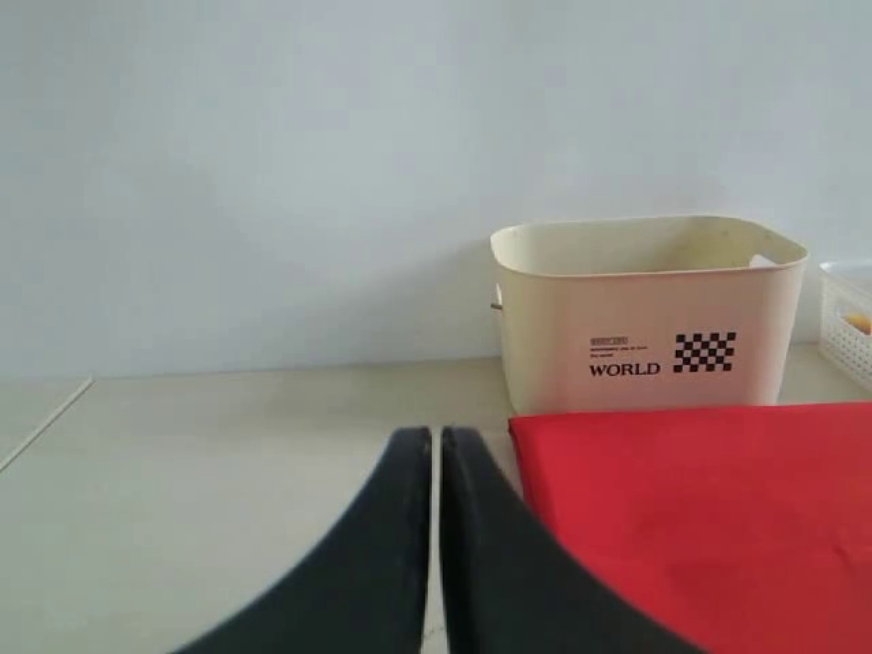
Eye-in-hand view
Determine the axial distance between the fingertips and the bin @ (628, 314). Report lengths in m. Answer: 0.389
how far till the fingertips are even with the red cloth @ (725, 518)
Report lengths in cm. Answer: 25.4
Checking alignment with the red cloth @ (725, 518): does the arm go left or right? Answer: right
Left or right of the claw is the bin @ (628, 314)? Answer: right
